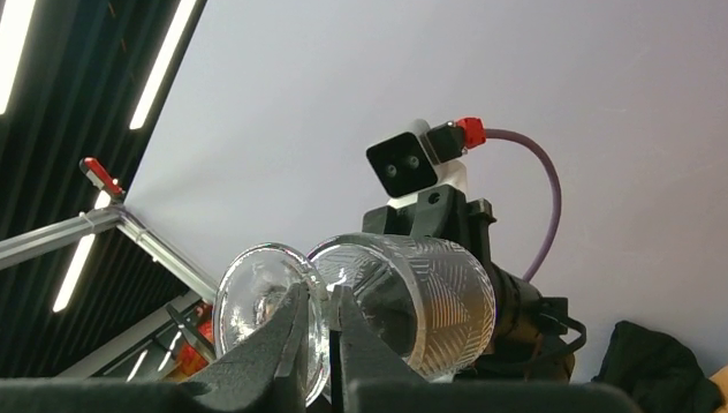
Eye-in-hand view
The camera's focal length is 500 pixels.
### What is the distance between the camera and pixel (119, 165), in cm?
292.8

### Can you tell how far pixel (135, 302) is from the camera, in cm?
454.7

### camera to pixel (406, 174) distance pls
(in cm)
33.2

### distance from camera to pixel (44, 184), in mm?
2484

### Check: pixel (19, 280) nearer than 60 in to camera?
No

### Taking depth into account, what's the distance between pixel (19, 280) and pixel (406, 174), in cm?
346.9

